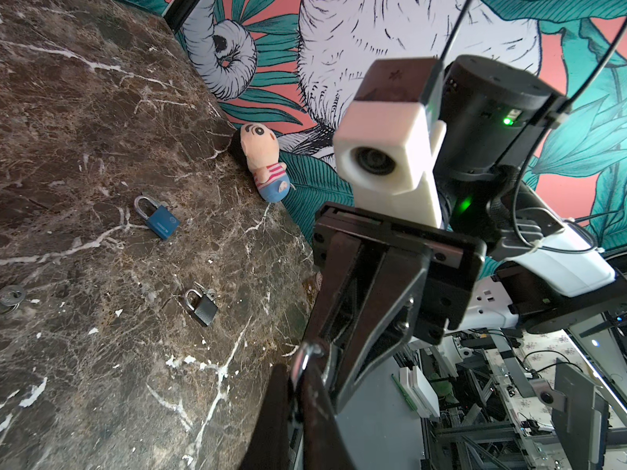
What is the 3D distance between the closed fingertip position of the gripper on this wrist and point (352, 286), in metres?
0.068

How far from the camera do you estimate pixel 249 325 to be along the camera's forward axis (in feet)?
1.405

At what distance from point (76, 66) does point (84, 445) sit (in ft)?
1.442

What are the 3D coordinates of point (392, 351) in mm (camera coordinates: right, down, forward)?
(46, 64, 164)

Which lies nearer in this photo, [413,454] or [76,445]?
[76,445]

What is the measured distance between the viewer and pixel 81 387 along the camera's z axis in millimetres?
228

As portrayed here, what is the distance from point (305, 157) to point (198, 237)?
1.286 ft

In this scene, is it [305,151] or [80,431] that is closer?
[80,431]

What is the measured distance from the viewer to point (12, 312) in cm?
20.8

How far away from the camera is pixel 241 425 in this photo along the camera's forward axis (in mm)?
348

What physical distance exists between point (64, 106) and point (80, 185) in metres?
0.109

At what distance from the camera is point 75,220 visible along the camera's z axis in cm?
27.4

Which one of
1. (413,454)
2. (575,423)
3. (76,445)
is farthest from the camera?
(413,454)

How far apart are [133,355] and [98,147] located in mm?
255

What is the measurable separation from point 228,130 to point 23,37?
356 millimetres

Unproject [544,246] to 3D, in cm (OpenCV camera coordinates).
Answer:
(23.8, 1.1, 29.3)

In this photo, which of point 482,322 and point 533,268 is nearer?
point 533,268

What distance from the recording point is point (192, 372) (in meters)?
0.321

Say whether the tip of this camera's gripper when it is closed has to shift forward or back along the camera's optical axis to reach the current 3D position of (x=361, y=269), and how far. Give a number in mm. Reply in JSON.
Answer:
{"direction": "forward", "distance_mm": 63}

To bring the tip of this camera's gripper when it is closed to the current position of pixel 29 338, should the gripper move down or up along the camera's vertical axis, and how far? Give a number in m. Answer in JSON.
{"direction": "down", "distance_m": 0.036}

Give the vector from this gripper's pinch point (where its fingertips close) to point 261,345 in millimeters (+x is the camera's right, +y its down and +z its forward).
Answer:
(-79, 121, 339)

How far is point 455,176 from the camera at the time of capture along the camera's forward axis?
19.4 centimetres

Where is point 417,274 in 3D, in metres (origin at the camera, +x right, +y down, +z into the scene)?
(0.052, 0.019, 0.140)

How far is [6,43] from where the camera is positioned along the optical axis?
27.9 cm

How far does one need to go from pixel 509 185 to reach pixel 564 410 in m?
0.752

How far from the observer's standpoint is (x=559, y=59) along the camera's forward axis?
52.2 cm

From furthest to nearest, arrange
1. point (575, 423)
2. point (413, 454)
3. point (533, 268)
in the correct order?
point (413, 454) → point (575, 423) → point (533, 268)
